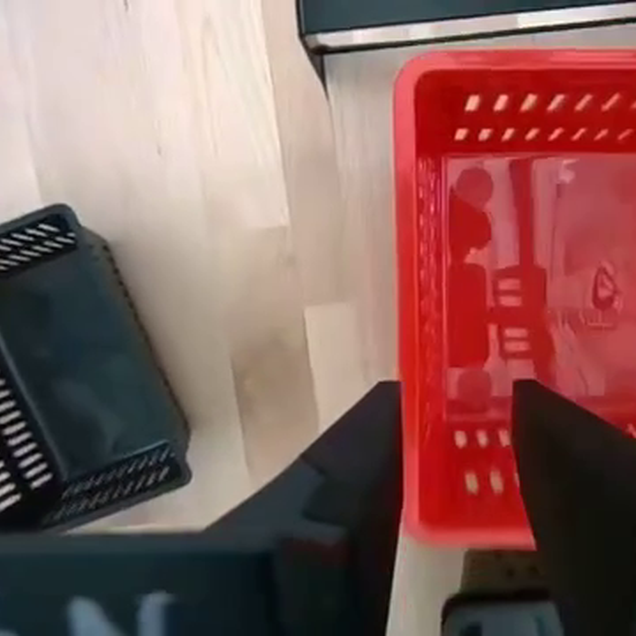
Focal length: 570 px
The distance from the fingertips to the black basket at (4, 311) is 33.0 centimetres.
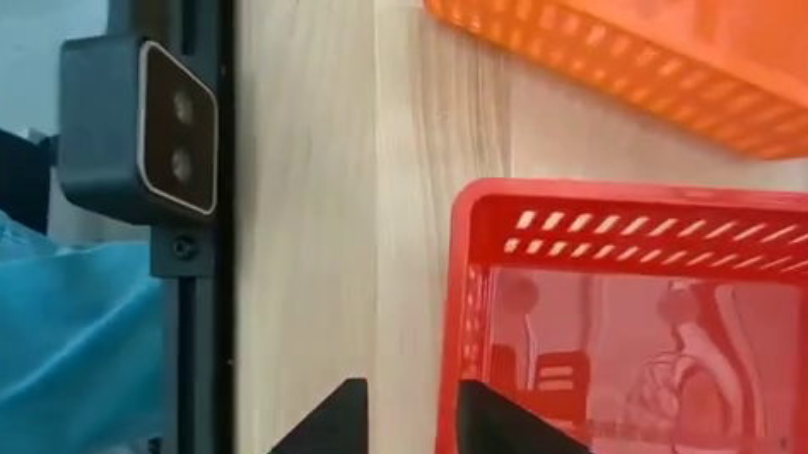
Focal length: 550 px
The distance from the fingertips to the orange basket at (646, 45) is 11.0 centimetres.
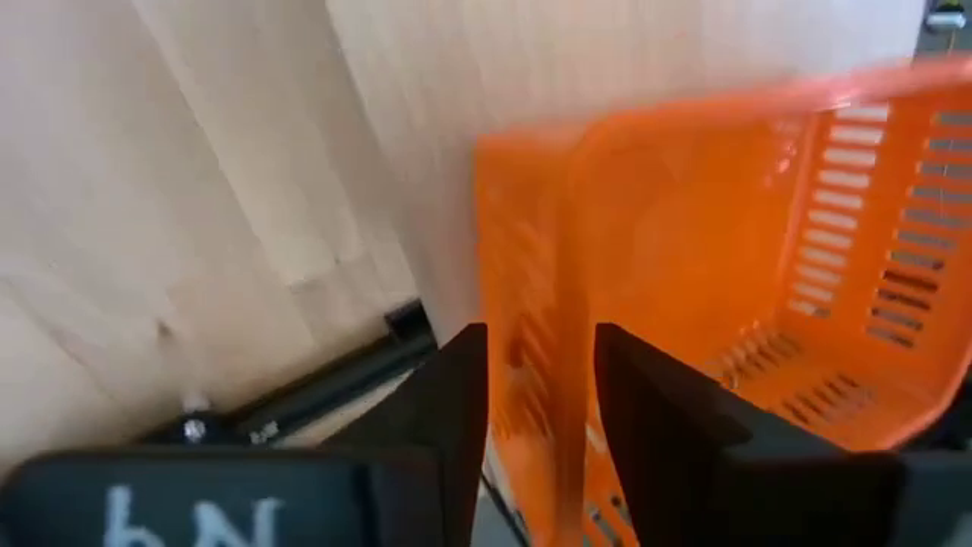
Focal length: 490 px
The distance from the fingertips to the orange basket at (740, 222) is 17.4 centimetres.
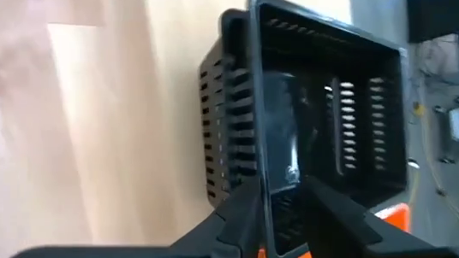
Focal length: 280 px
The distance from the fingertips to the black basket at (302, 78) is 24.4 centimetres.
